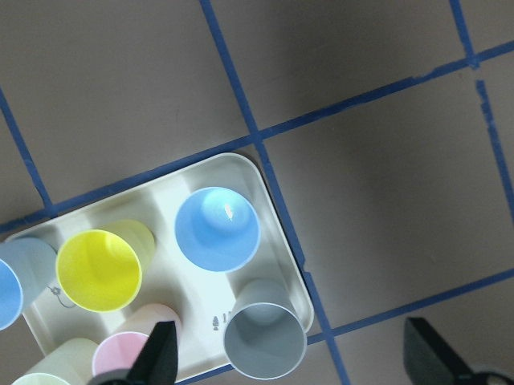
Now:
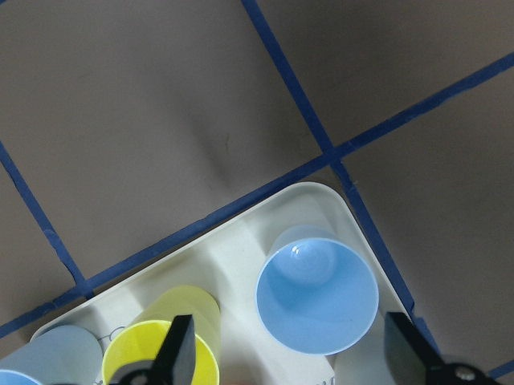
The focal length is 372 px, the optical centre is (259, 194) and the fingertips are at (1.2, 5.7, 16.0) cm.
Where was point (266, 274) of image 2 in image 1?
[190, 216]
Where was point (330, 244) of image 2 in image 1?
[244, 203]
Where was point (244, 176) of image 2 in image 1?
[187, 142]
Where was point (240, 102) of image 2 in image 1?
[191, 84]
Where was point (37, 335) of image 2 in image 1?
[7, 242]
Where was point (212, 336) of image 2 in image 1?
[144, 257]
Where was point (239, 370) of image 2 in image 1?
[165, 293]
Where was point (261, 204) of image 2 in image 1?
[195, 164]
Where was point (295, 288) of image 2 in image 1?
[212, 229]
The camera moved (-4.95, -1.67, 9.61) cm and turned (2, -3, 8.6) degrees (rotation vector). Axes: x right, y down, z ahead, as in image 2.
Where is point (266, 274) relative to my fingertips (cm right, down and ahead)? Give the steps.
Same point in image 1: (190, 216)
Lens distortion: small
Corrected for the turn = (190, 216) rotated by (-2, 3, -8.6) degrees = (215, 237)
Shift in x = 215 - 266 = -51 px
Pixels from centre = 215 - 259 = -44 px
Depth = (focal length * move right - pixels from centre * move ahead) / shift = (372 * (-4.95) - (-44) * 9.61) / (-51) = (-1841.4 - (-422.84)) / (-51) = -1418.56 / (-51) = 27.8 cm
Right of the camera = (x - centre x) * depth / focal length = (266 - 259) * 27.8 / 372 = 0.5 cm
Down from the camera = (y - centre y) * depth / focal length = (274 - 194) * 27.8 / 372 = 6.0 cm
Offset = (right, down, depth) - fingertips = (0.5, 6.0, 27.8) - (1.2, 5.7, 16.0) = (-0.7, 0.3, 11.8) cm
If I closed now, would that point be between the fingertips? no
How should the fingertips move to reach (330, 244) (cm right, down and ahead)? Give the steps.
Same point in image 1: (244, 203)
Lens distortion: small
Corrected for the turn = (244, 203) rotated by (-2, 3, -8.6) degrees = (266, 217)
Shift in x = 266 - 330 = -64 px
Pixels from centre = 266 - 259 = 7 px
Depth = (focal length * move right - pixels from centre * move ahead) / shift = (372 * (-4.95) - 7 * 9.61) / (-64) = (-1841.4 - 67.27) / (-64) = -1908.67 / (-64) = 29.8 cm
Right of the camera = (x - centre x) * depth / focal length = (330 - 259) * 29.8 / 372 = 5.7 cm
Down from the camera = (y - centre y) * depth / focal length = (244 - 194) * 29.8 / 372 = 4.0 cm
Offset = (right, down, depth) - fingertips = (5.7, 4.0, 29.8) - (1.2, 5.7, 16.0) = (4.5, -1.7, 13.8) cm
If I closed now, would that point be between the fingertips? no
